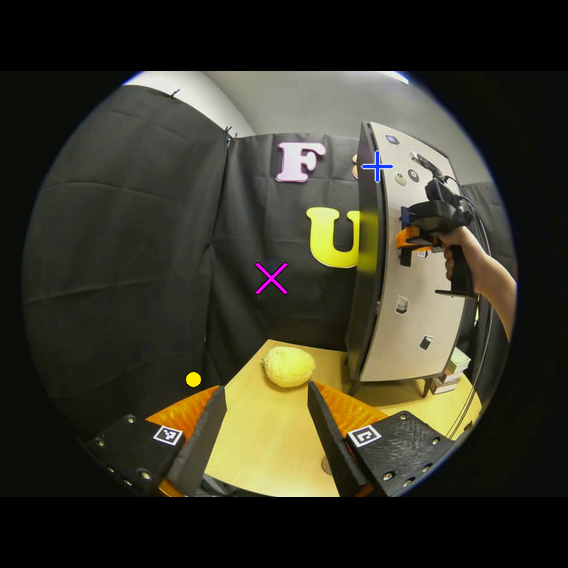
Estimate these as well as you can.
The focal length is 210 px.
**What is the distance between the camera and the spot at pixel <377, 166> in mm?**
415 mm.

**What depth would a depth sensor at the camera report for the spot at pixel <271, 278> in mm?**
1003 mm.

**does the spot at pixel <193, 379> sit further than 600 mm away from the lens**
Yes.

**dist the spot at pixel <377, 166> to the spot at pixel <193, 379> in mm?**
1364 mm.

